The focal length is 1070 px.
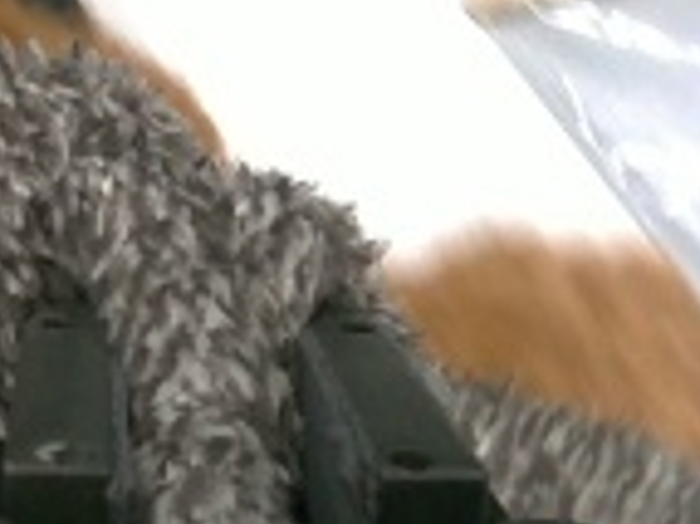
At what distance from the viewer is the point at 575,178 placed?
33.1 cm

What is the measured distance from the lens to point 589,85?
0.357m

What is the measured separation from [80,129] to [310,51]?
236 mm

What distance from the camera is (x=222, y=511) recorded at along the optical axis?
0.081 metres

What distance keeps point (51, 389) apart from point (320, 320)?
0.029 meters

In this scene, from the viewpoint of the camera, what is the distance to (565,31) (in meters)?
0.372

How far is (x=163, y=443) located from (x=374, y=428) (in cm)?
1.7

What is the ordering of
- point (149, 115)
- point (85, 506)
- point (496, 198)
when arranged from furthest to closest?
point (496, 198), point (149, 115), point (85, 506)

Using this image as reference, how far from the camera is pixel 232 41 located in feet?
1.155

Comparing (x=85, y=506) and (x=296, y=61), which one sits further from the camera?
(x=296, y=61)

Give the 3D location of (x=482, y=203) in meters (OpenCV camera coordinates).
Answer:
(0.035, -0.016, 0.321)

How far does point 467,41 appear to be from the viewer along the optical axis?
364 millimetres

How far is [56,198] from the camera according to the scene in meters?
0.111

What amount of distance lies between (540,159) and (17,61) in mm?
218

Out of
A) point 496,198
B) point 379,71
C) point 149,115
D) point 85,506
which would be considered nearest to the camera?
point 85,506

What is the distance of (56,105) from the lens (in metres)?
0.129

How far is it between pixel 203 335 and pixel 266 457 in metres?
0.013

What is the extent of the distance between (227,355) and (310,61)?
0.877 ft

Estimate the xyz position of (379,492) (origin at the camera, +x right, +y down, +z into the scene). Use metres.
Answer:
(0.002, 0.016, 0.074)

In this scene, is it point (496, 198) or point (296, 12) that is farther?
point (296, 12)

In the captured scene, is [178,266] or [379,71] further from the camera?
[379,71]

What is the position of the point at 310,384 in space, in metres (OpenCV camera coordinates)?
(-0.004, 0.010, 0.091)

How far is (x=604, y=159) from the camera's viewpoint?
0.337 metres
